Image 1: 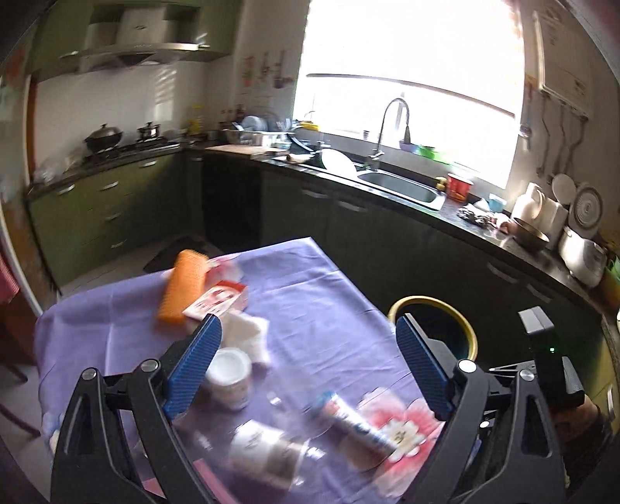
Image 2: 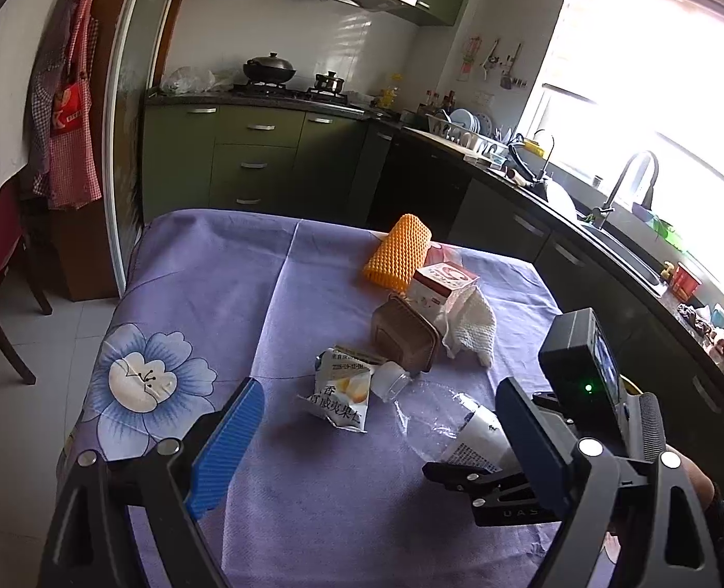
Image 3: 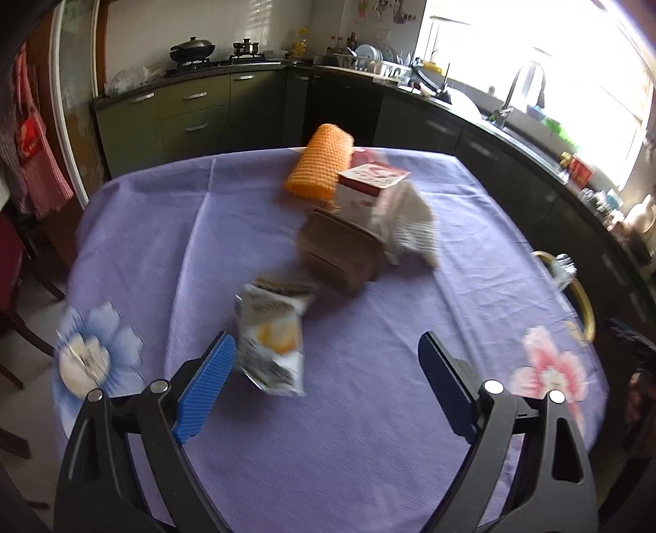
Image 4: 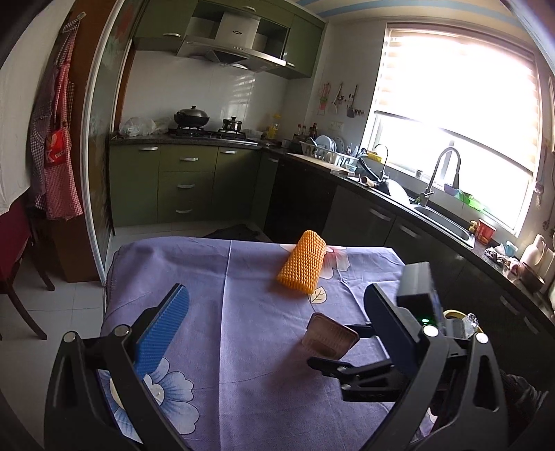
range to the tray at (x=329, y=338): 23 centimetres
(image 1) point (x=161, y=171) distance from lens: 142 centimetres
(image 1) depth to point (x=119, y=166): 113 centimetres
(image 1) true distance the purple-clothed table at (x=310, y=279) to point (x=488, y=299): 68 centimetres
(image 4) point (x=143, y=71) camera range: 125 centimetres
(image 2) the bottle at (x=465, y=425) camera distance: 21 centimetres
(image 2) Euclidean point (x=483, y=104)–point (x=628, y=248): 120 centimetres
